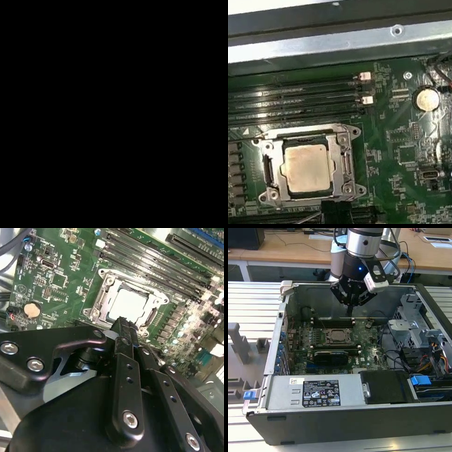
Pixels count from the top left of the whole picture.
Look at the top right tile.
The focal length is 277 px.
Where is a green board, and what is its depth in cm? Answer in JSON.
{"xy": [403, 138], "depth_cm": 25.3}
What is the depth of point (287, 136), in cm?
25.6
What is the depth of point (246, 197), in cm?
26.3
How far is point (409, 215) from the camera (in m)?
0.257
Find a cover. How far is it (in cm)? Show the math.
Pixel: (341, 167)
Endpoints: (263, 170), (352, 161)
Span in the image = √((352 - 263)² + (170 - 161)²) = 89 px
Real span ≈ 8.3 cm
Depth = focal length × real span / span in the image = 277 × 8.3 / 89 = 25.8 cm
